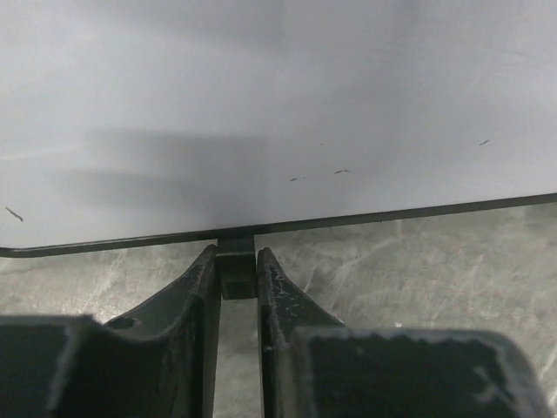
(1) If I'm looking through this camera, how far away is pixel column 194, row 313? Reply in plain English.
Solution: Roughly 8.6 centimetres from the viewpoint.
(2) What's the depth of pixel column 425, row 58 in this frame? Reply in plain English.
Solution: Looks like 9.7 centimetres.
(3) Estimate the distance that separates pixel column 244, row 141 and pixel column 194, row 313. Reply in plain English.
Solution: Around 5.0 centimetres.
(4) Find the distance between pixel column 473, row 268 and the camera. Reply in plain English.
Solution: Around 17.6 centimetres.
(5) distance from pixel column 425, row 58 to pixel column 354, row 135? Reply in plain English.
Solution: The distance is about 2.8 centimetres.
(6) Please report the distance between the lens and pixel column 244, row 141. Reply in plain English.
Solution: 10.9 centimetres or so.
(7) Find the distance between pixel column 354, row 135 and the camera. Reply in plain English.
Solution: 11.5 centimetres or so.
(8) is pixel column 126, row 200 closer than 20 centimetres to the camera
Solution: yes
